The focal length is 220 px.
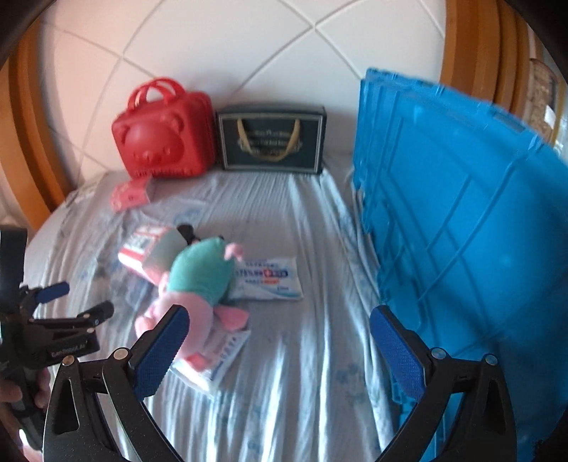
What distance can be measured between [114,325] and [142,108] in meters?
0.51

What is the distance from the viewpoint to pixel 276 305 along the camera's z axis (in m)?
0.31

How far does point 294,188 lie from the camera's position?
516mm

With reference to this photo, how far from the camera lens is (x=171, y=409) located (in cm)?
19.8

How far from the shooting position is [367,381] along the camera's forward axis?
0.23m

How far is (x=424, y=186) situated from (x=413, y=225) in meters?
0.04

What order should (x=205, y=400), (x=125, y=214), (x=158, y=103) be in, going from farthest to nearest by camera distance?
1. (x=125, y=214)
2. (x=158, y=103)
3. (x=205, y=400)

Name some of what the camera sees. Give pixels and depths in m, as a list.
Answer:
- plush (199, 281): 0.250 m
- white-and-blue toothpaste pack (270, 281): 0.322 m
- big blue crate (462, 231): 0.103 m

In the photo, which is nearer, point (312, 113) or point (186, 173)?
point (312, 113)

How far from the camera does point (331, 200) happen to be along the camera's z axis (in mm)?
472

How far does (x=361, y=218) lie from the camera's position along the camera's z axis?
0.42 metres

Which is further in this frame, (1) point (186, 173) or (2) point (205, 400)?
(1) point (186, 173)

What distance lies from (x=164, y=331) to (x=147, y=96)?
675 millimetres

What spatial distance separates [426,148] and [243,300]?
0.30 m

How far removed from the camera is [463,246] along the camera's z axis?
101 millimetres

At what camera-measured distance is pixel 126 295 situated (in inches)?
12.28

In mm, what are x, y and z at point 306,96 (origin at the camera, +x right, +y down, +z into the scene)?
(79, -436, 552)

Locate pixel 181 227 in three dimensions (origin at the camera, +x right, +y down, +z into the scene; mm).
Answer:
(-190, -27, 393)
